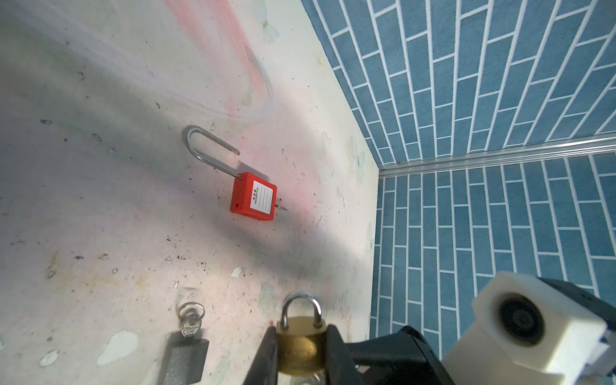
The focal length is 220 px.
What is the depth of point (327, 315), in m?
0.395
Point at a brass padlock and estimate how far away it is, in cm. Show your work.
Location: (300, 332)
Endpoints: (277, 333), (325, 333)
Size in the image = 325 - 277 = 48 px
Physical size ≈ 1.9 cm
Depth = focal length · physical size / size in the image = 220 · 1.9 / 48 = 8.7 cm
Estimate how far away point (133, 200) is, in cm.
15.2
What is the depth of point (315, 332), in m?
0.086
